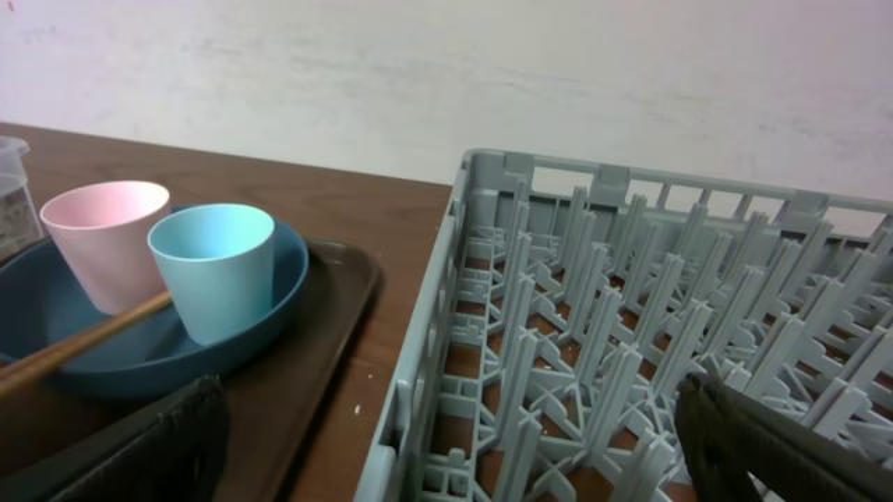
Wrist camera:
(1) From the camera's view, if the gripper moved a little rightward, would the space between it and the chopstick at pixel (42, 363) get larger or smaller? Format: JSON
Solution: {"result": "larger"}
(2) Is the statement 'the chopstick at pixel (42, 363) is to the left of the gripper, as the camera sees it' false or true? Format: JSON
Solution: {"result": "true"}
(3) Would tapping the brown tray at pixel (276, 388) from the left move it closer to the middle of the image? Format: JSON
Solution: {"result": "yes"}
